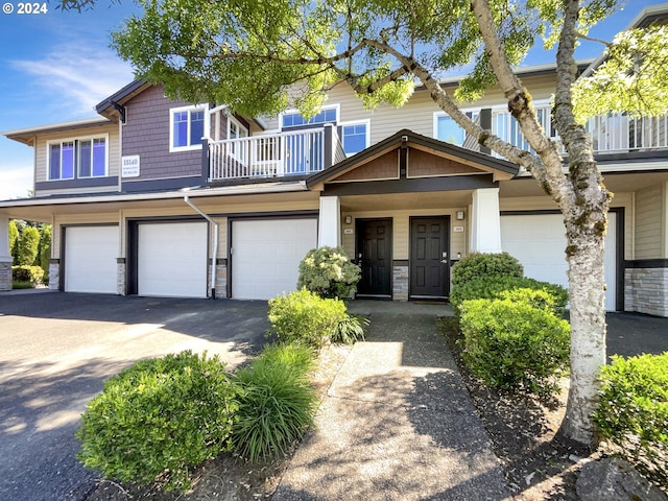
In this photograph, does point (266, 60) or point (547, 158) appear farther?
point (266, 60)

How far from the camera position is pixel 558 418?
2574 millimetres

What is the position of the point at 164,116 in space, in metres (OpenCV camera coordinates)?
(-5.17, -4.09, 9.48)

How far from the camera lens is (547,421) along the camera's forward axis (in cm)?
253

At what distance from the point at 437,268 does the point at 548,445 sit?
6.13 m

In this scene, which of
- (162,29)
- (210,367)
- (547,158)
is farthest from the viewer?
(162,29)

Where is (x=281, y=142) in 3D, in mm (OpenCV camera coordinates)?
(-1347, -2761, 7938)

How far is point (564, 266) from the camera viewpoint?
7.30m

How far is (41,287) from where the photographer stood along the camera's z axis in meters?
12.2

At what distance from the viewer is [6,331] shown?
207 inches

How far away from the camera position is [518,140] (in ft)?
22.0

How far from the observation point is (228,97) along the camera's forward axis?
4305 millimetres

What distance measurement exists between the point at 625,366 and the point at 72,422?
421 cm

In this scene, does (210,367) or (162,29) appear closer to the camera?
(210,367)

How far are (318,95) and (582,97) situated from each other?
3.78 m

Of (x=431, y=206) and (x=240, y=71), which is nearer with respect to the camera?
(x=240, y=71)

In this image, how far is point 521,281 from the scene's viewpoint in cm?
470

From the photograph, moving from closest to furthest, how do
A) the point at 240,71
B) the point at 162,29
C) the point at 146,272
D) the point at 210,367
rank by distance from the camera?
1. the point at 210,367
2. the point at 162,29
3. the point at 240,71
4. the point at 146,272

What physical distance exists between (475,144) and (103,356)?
7934 millimetres

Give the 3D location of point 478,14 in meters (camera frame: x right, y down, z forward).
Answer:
(1.33, -2.18, 2.86)

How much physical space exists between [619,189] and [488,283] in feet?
16.0

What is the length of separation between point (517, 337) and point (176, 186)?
938 cm

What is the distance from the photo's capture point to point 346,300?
26.1 feet
